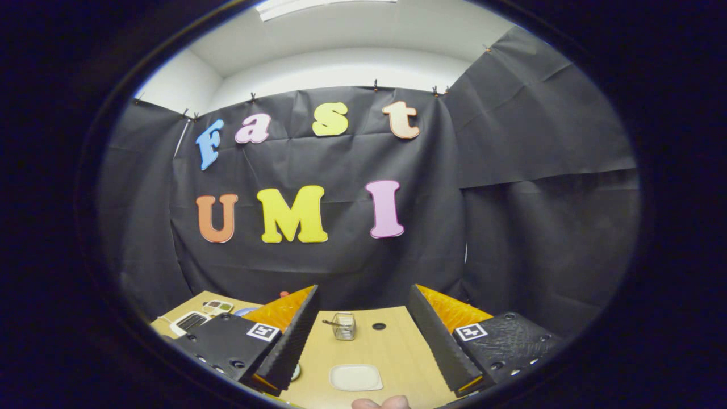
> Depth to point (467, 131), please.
Its depth is about 73.4 centimetres.
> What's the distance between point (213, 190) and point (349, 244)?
~88.9 centimetres
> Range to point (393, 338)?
About 49.2 centimetres from the camera.
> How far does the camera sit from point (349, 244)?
About 85.5 centimetres.
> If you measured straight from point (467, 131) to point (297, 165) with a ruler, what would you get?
Around 87.8 centimetres, point to point.
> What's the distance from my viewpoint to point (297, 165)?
Estimated at 85.0 centimetres.
